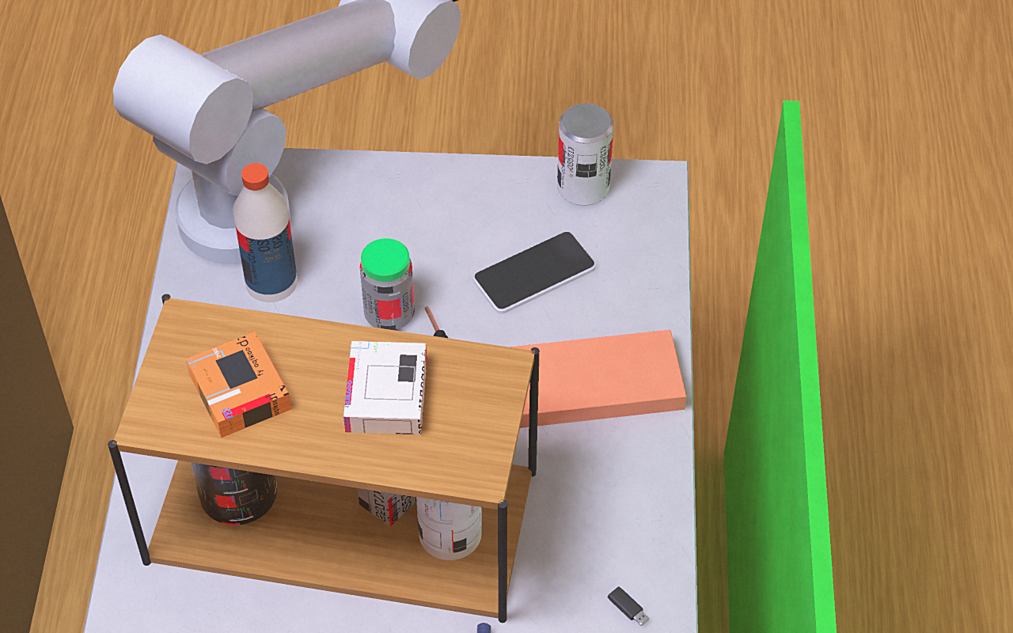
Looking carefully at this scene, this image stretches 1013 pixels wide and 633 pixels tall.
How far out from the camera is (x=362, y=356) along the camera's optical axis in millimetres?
1917

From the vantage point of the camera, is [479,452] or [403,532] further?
[403,532]

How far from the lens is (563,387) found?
2.180 meters

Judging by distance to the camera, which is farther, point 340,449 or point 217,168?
point 217,168

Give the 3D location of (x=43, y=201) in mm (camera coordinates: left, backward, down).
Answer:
(798, -3284, -198)

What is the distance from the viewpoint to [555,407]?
7.094 feet

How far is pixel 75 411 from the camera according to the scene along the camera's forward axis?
3017mm

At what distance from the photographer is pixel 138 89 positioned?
2.104 meters

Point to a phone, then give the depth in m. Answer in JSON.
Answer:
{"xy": [533, 272], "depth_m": 2.306}

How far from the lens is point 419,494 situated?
1.859 metres

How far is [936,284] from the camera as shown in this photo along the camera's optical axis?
10.425 feet

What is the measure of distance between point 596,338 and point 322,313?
33.0 cm

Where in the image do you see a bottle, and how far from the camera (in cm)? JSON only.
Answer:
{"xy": [264, 237], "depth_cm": 219.3}

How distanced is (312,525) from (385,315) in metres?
0.282

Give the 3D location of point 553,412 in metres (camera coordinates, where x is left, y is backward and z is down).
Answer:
(-0.053, -2.162, 0.109)

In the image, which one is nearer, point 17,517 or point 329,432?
point 329,432

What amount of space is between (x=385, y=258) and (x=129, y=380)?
39.20 inches

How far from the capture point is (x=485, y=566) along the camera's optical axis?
80.87 inches

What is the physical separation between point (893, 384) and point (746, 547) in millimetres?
584
